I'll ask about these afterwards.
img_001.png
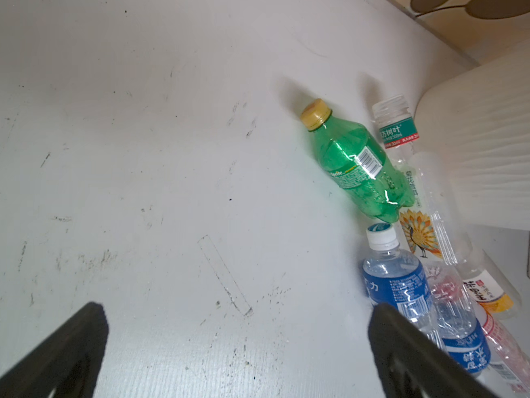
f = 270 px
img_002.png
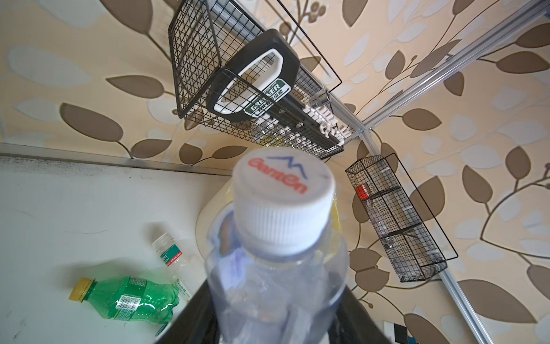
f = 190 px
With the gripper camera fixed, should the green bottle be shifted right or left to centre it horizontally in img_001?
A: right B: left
B
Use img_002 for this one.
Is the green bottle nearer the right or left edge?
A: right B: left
B
